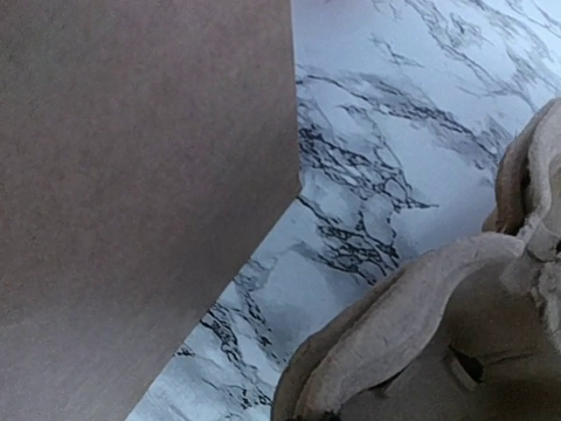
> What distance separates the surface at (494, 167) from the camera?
0.199 m
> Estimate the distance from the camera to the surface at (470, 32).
0.235 m
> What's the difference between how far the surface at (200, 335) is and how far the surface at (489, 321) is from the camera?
0.047 m
